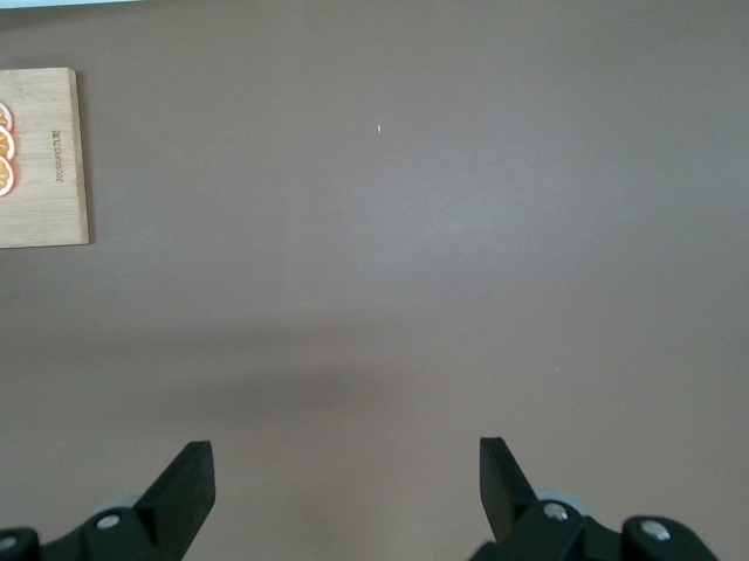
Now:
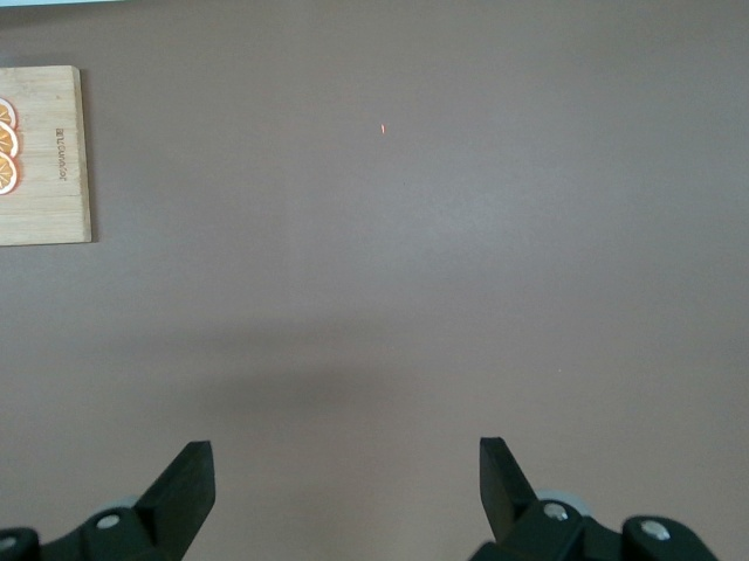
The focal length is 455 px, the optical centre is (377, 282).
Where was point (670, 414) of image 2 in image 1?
[670, 412]
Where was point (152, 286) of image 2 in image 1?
[150, 288]
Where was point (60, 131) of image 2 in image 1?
[56, 133]
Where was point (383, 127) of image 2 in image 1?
[379, 127]
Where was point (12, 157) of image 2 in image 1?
[8, 159]
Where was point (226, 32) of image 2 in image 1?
[221, 32]
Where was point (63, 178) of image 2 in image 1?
[60, 180]
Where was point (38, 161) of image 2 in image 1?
[34, 164]
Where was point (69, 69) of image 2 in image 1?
[65, 71]
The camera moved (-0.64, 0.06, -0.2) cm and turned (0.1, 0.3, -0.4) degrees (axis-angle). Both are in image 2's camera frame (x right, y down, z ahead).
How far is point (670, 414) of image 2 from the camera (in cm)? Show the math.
Match in image 1: (670, 412)
Lens distortion: small
Without the rotation = (670, 412) rotated by (-0.1, -0.3, 0.4) degrees = (666, 414)
Parallax in x = 666 − 670 = -4 px, too small to triangulate
Estimated depth ≈ 62.7 cm
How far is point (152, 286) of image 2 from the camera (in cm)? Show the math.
Match in image 1: (150, 288)
Lens distortion: small
Without the rotation = (150, 288) rotated by (-0.1, -0.3, 0.4) degrees = (147, 287)
Parallax in x = 147 − 152 = -5 px, too small to triangulate
Estimated depth ≈ 63.6 cm
